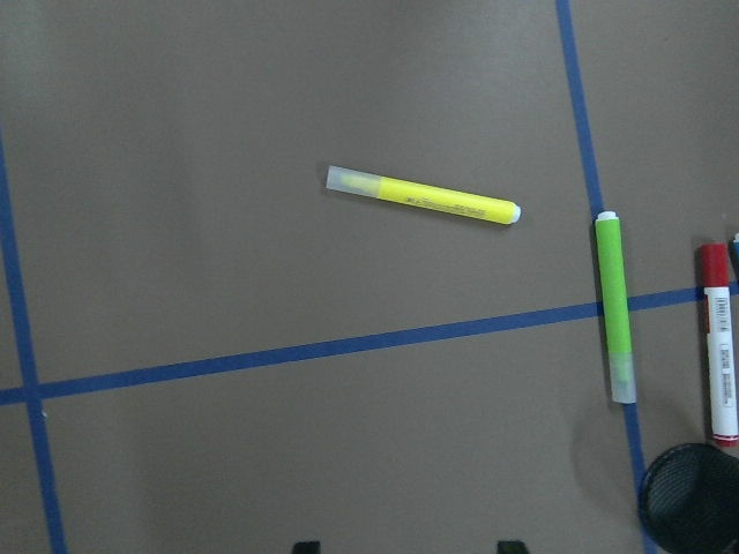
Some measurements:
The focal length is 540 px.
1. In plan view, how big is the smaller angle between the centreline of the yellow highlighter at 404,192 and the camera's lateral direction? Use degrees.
Approximately 11°.
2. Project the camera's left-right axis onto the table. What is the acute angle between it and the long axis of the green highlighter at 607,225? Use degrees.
Approximately 83°.
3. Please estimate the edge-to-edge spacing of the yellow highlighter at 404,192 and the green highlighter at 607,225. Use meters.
Approximately 0.05 meters.
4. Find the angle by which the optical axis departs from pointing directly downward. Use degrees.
Approximately 4°.
